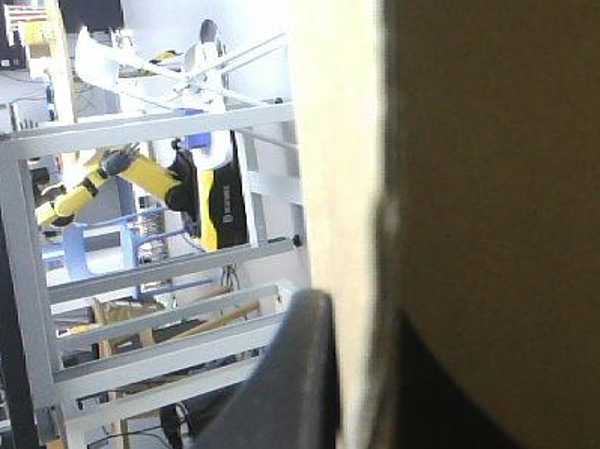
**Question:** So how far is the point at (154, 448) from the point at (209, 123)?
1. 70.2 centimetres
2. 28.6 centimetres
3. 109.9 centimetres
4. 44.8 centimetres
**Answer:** 3

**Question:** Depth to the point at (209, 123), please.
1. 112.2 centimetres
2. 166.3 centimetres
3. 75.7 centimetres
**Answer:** 2

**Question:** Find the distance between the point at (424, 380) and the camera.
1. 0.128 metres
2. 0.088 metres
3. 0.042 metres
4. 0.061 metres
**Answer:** 2

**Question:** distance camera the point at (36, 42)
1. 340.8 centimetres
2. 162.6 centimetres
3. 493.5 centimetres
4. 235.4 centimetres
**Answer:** 1

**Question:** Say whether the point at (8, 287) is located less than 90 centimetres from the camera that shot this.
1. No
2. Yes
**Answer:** 1

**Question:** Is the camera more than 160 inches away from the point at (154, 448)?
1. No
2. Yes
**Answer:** 1

